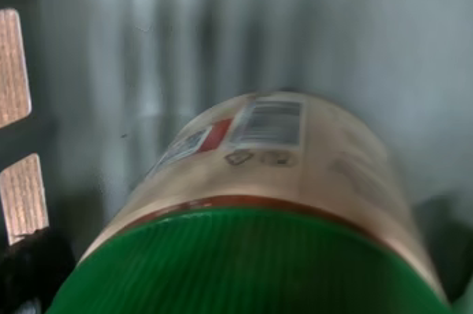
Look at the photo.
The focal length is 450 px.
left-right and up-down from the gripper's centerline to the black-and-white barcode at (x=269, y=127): left by 5 mm, then up by 26 mm
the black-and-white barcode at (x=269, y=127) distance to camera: 90 mm
